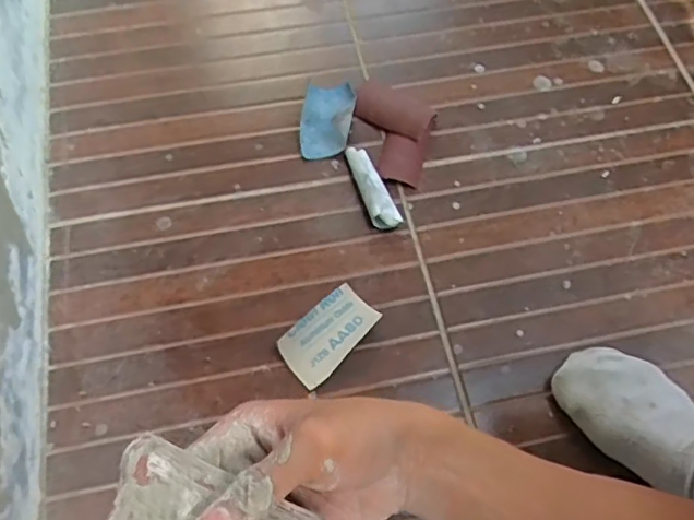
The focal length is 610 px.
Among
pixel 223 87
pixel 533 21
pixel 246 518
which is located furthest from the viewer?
pixel 533 21

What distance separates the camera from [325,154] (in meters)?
0.701

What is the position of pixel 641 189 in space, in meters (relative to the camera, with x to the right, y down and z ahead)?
(0.329, -0.079, 0.682)

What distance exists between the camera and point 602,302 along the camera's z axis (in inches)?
24.51

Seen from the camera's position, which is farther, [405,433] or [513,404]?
[513,404]

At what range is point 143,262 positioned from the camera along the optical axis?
24.98 inches

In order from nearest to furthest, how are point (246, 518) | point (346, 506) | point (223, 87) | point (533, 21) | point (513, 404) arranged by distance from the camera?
point (246, 518)
point (346, 506)
point (513, 404)
point (223, 87)
point (533, 21)

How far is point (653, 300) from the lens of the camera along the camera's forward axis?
2.037ft

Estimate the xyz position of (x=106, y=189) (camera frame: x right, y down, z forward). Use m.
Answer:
(-0.266, -0.078, 0.672)

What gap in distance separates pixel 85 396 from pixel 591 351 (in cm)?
47.8

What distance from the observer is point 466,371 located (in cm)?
59.2

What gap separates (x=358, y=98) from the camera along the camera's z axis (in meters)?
0.726

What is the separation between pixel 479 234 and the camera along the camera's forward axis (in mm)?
654

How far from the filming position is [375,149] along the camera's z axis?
0.711 m

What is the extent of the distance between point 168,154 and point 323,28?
270mm

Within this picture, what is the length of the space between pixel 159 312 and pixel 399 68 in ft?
1.371

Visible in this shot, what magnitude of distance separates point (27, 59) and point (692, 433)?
775 millimetres

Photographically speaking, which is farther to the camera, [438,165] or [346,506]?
[438,165]

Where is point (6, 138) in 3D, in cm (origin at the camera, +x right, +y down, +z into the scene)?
(-33.4, -11.9, 59.6)

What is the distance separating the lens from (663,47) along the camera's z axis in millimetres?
772

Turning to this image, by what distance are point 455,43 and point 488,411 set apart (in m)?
0.473

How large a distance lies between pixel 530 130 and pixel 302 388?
40.8 centimetres

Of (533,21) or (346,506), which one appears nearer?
(346,506)
